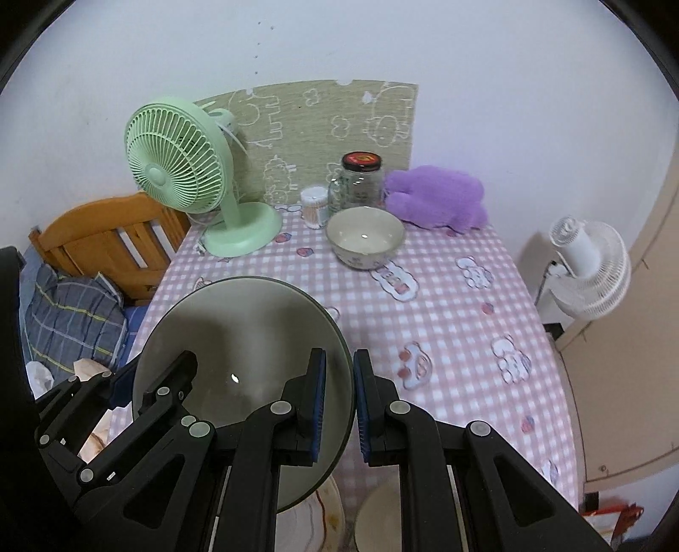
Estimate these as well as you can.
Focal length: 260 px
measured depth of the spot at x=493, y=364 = 13 inches
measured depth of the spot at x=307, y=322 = 5 inches
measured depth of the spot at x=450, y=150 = 18 inches
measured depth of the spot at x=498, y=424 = 10 inches
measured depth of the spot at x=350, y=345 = 14 inches
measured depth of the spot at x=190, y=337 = 6 inches
